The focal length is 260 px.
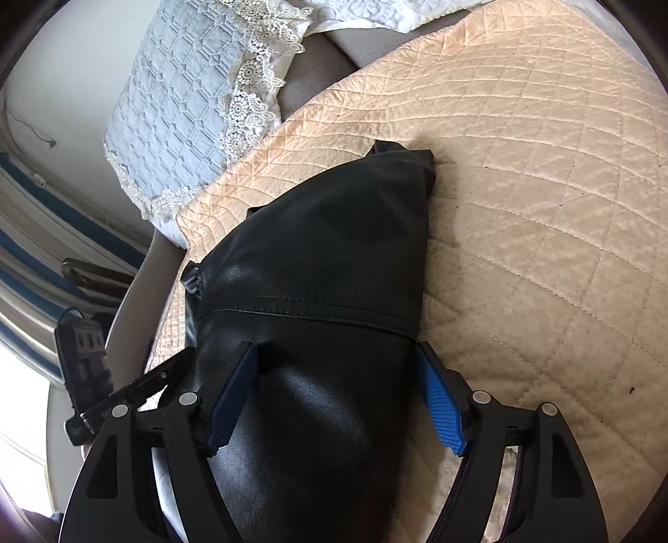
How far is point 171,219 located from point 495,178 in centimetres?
72.1

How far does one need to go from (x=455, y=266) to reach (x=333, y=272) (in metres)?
0.062

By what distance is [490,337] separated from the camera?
91 mm

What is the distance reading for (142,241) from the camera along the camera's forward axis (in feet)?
3.840

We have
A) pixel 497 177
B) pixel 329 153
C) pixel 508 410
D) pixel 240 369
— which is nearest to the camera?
pixel 508 410

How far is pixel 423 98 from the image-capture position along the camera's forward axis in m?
0.205

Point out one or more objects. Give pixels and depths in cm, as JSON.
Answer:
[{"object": "folded black leather garment", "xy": [325, 259], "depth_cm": 12.0}]

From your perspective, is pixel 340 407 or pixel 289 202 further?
pixel 289 202

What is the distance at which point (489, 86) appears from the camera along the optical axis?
0.470 ft

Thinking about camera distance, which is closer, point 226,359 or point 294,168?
point 226,359

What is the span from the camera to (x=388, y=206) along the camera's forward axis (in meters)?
0.129

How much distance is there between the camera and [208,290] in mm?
150

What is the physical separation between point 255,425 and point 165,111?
58.4cm

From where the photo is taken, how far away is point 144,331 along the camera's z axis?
57.0 cm

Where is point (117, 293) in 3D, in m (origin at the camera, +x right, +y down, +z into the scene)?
(-0.937, 0.056, 0.818)

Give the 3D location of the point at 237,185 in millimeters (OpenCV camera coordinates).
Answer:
(-183, -180, 443)

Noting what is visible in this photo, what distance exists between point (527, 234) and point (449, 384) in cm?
7.8

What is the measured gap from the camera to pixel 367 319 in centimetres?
10.7
